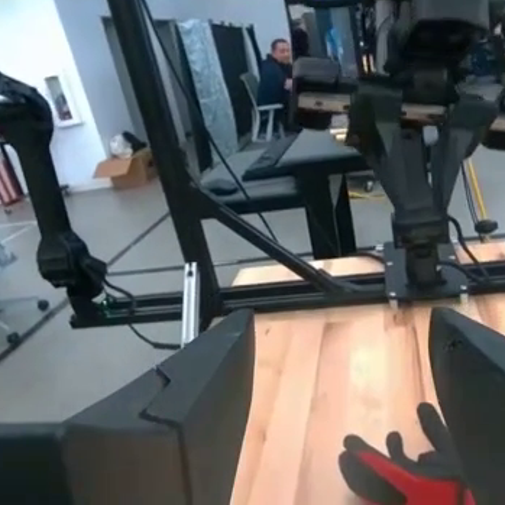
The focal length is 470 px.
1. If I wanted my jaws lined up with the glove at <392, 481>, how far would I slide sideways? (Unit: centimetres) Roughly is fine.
right 7 cm
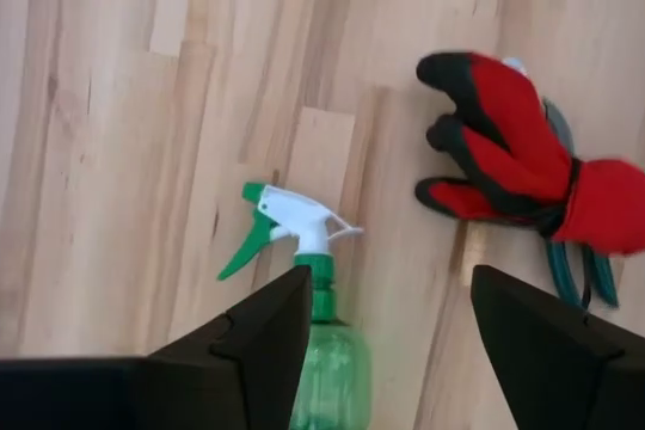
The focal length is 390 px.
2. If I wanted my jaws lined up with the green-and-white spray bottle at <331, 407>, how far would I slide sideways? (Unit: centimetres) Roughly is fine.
left 3 cm
